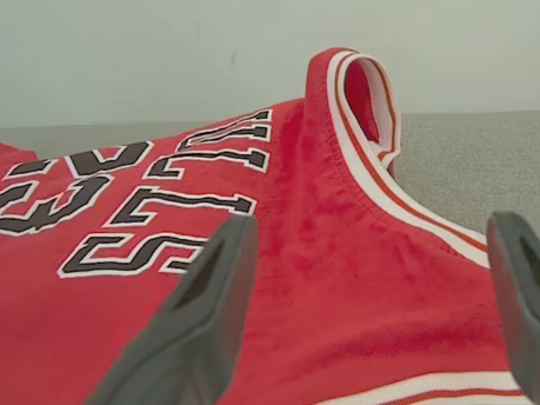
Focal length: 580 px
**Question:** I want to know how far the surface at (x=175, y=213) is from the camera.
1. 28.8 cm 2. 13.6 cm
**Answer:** 1.

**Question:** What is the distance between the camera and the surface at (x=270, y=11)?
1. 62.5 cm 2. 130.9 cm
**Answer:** 1.

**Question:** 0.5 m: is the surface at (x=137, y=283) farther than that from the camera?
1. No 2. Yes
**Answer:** 1.

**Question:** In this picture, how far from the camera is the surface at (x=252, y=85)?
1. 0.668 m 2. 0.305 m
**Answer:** 1.

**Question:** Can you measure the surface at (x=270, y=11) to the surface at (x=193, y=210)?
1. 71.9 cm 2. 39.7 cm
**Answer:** 2.

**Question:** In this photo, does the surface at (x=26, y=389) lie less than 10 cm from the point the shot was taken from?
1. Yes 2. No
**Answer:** 2.

